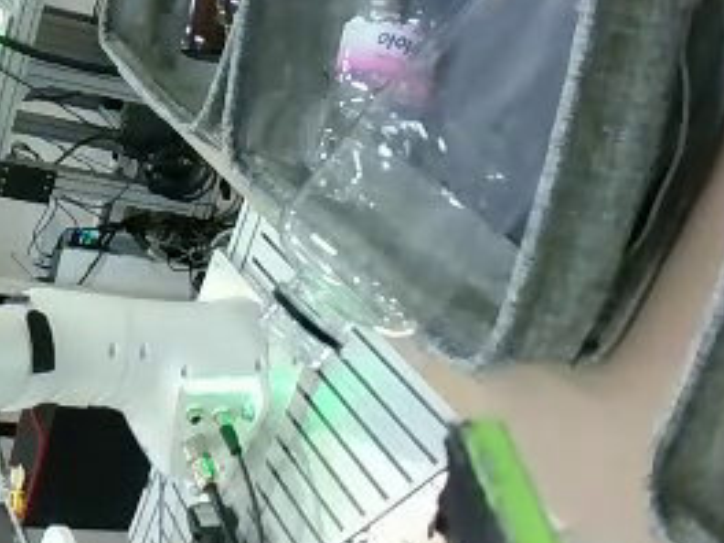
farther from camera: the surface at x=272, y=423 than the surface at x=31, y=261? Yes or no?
No

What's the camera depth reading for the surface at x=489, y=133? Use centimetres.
Its depth is about 54.4 cm.

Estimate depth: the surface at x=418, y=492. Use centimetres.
Somewhere near 71.8 cm.

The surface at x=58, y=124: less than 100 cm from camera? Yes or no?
No

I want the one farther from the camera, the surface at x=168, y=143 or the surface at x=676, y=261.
My answer is the surface at x=168, y=143.

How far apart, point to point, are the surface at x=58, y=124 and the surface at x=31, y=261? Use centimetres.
Best guess: 36.9 cm.

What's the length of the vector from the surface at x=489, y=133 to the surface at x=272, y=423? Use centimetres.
Estimated: 49.5 cm.

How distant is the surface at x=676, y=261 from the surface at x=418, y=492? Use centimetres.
Straight line: 34.1 cm.

